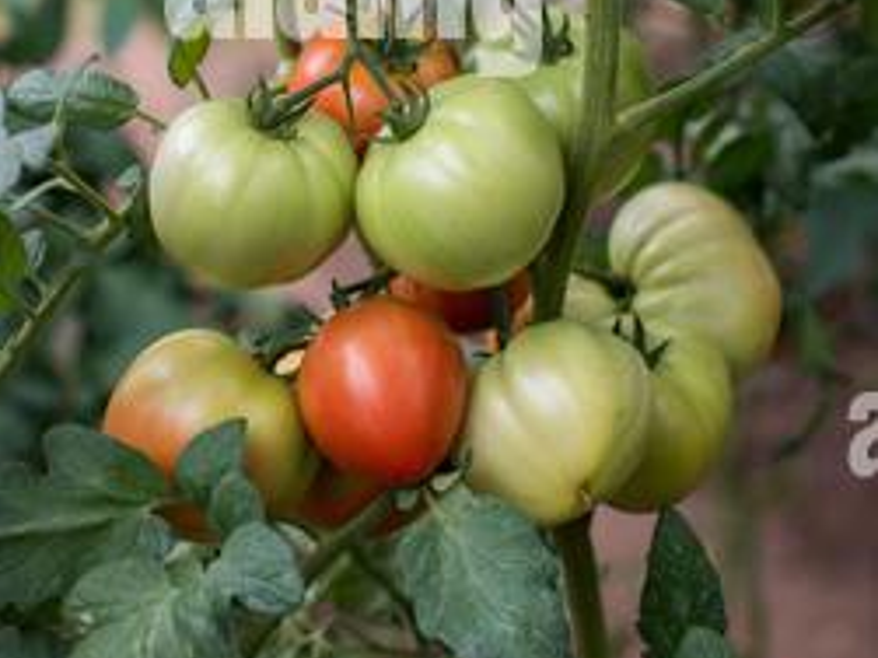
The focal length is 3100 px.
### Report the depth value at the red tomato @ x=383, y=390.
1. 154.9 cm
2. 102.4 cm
2.

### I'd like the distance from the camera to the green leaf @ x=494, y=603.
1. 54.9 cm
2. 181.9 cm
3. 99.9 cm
3.

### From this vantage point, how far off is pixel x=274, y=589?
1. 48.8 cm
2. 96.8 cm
2.

